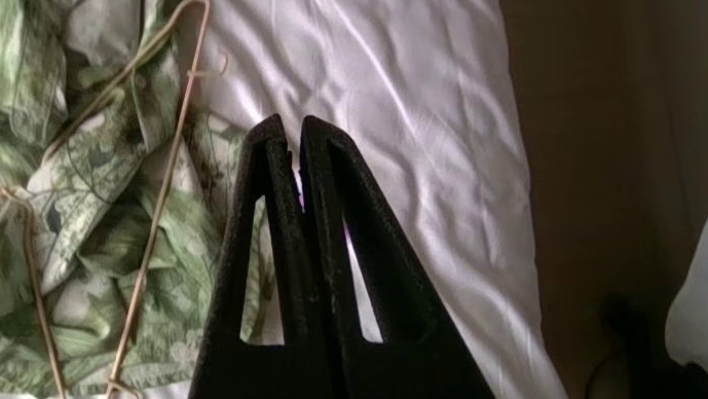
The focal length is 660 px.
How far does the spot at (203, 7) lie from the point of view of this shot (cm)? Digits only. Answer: 57.7
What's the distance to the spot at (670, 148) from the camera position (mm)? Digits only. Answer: 1430
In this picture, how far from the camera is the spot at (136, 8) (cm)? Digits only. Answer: 53.7
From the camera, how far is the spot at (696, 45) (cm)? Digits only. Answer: 131.3
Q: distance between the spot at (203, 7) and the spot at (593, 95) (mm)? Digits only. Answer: 1027
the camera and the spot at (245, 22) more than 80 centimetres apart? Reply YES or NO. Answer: NO
